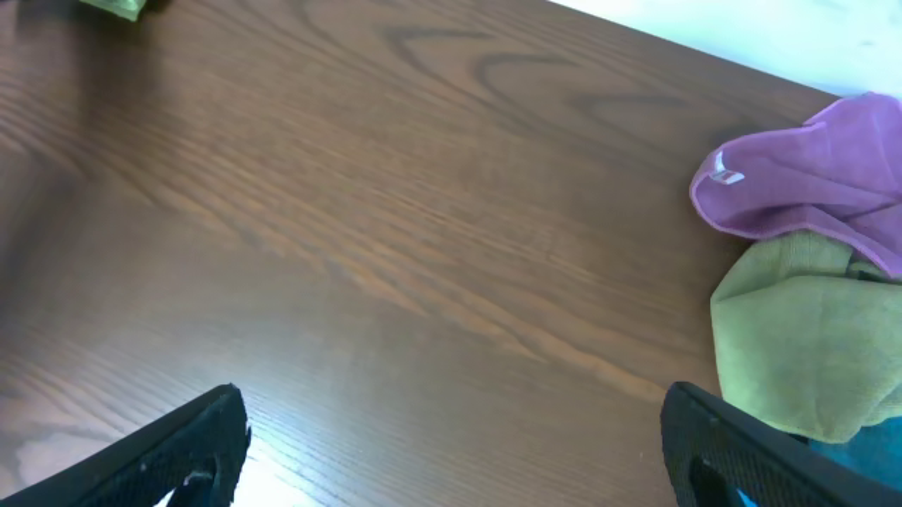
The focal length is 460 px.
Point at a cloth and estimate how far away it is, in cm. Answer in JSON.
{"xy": [806, 303], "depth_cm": 35.3}
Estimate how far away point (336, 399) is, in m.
0.369
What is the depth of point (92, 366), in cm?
37.3
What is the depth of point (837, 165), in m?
0.402
